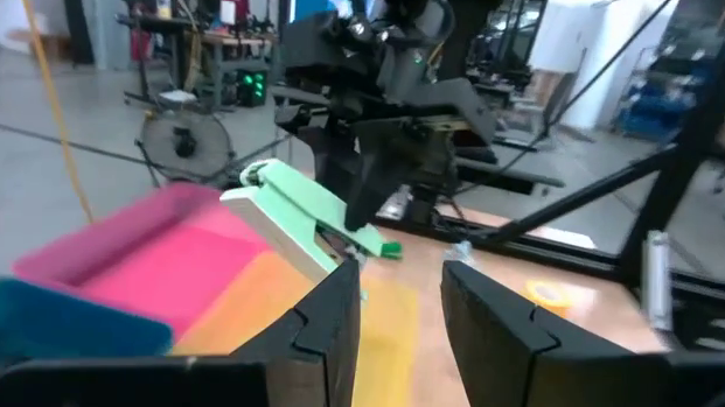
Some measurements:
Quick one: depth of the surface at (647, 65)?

448.2 centimetres.

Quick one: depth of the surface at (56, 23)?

440.2 centimetres.

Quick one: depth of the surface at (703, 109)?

51.9 centimetres.

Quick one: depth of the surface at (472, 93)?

22.3 centimetres.

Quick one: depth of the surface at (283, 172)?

22.7 centimetres.

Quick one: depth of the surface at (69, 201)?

222.6 centimetres.

